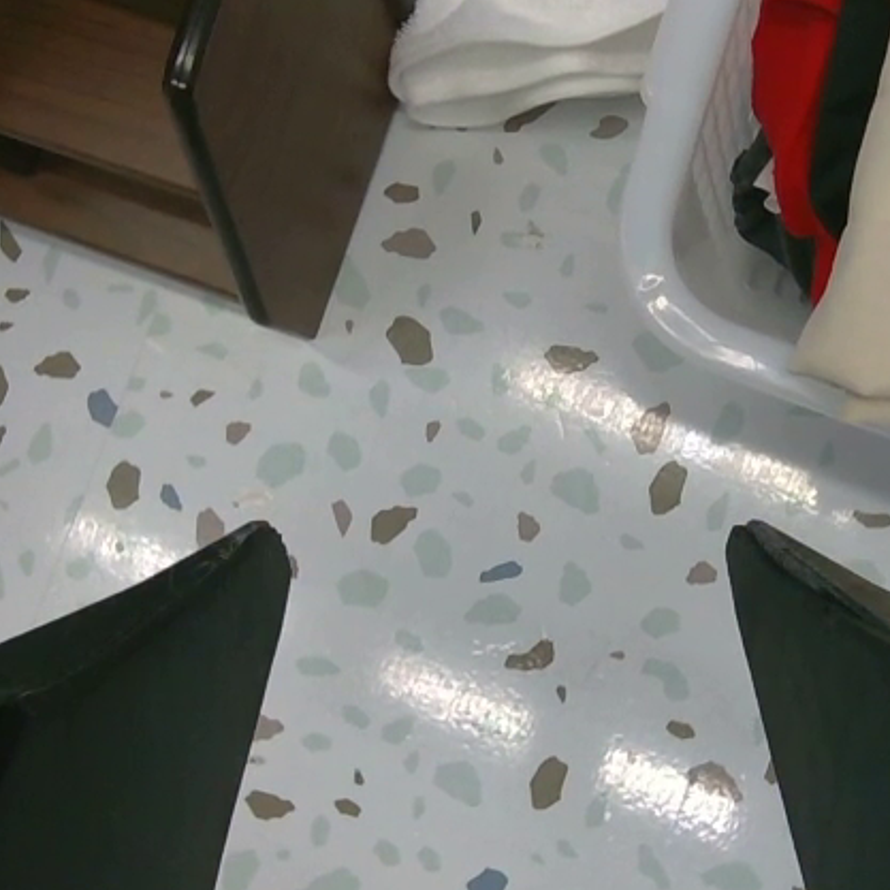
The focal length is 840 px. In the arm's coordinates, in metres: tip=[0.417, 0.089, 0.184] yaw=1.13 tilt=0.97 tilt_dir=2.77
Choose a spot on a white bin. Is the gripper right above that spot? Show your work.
White bin: at (730, 331)
Going straight down, the gripper lands at: (556, 522)
Gap right in the picture ≈ 0.049 m
Gap up in the picture ≈ 0.050 m
Picture right, in the arm's axes = (cos(yaw), sin(yaw)) = (cos(1.13), sin(1.13)) = (0.427, 0.904)
Picture up, in the arm's axes = (-sin(yaw), cos(yaw)) = (-0.904, 0.427)
Move = gap right * picture right + gap up * picture up = 0.049 * (0.427, 0.904) + 0.050 * (-0.904, 0.427) = (-0.024, 0.066) m
New position = tip + move = (0.417, 0.089) + (-0.024, 0.066) = (0.393, 0.155) m
Length of the move = sqrt((-0.024)^2 + 0.066^2) = 0.070 m
Lined up (within 0.02 m)? 0.070 >= 0.02, so no
